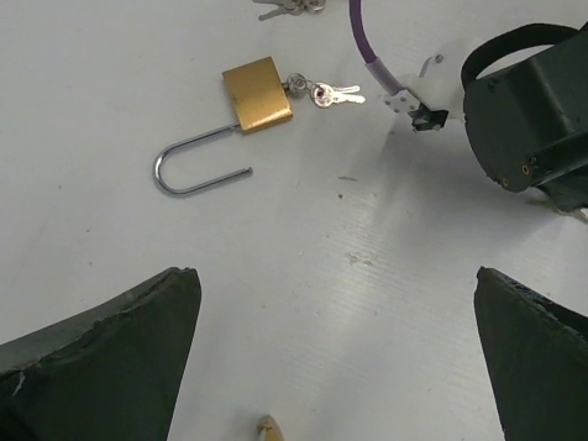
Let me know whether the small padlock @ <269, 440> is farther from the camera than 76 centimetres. no
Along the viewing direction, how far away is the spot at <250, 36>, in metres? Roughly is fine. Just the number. 0.44
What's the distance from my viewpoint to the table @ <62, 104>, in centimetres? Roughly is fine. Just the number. 43
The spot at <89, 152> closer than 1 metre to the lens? yes
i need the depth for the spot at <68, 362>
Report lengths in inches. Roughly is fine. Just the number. 3
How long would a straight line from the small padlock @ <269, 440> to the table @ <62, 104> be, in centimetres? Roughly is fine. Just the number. 33
